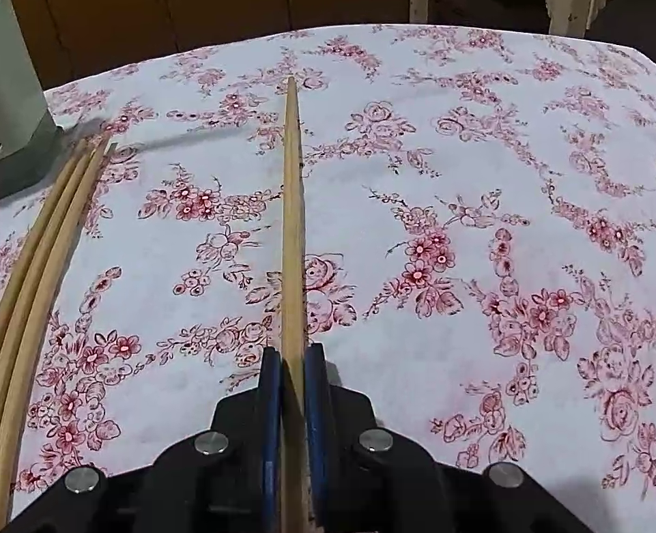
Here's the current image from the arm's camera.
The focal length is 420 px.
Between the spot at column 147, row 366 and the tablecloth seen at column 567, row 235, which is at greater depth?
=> the tablecloth seen at column 567, row 235
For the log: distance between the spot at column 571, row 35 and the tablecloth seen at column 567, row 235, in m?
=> 0.653 meters
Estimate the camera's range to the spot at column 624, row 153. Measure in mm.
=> 213 millimeters
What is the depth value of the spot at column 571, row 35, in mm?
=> 575 millimeters
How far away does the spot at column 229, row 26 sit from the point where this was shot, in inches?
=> 46.0 inches
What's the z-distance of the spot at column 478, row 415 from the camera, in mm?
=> 121 millimeters
